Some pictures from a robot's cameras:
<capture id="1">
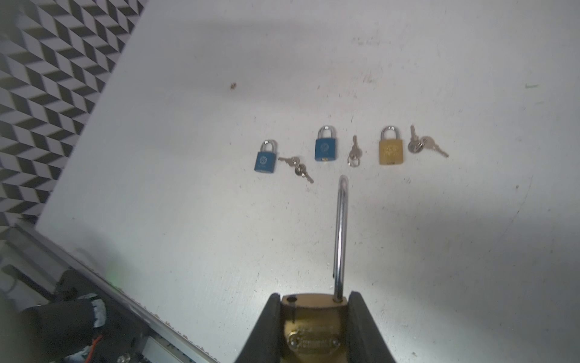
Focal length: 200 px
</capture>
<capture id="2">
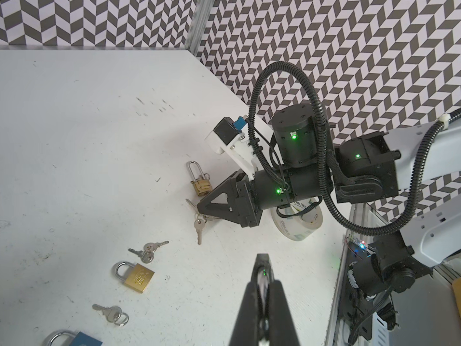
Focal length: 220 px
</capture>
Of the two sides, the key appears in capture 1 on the right.
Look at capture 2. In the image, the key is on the left.
